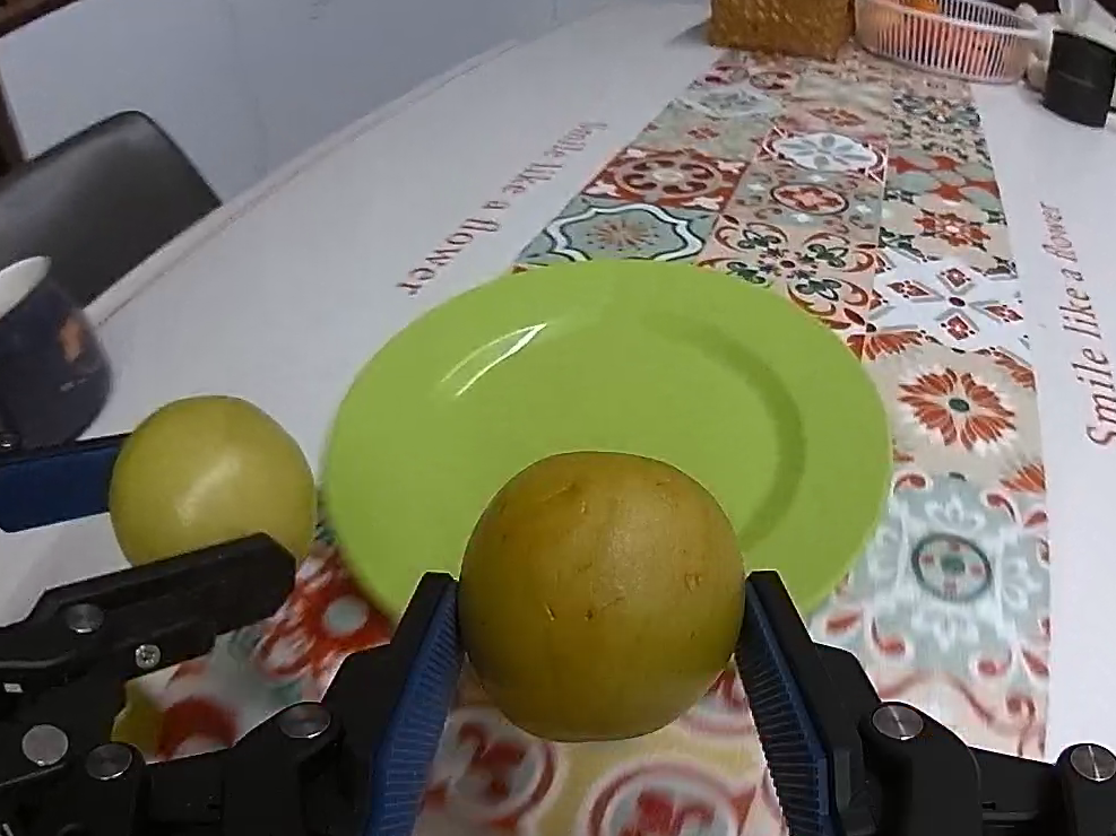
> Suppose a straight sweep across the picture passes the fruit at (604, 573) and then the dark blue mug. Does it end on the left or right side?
left
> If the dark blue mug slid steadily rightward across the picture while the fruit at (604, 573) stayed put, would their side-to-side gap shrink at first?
yes
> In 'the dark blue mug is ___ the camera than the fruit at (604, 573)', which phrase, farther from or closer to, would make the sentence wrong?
closer to
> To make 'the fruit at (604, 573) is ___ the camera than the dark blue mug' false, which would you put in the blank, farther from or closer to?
farther from
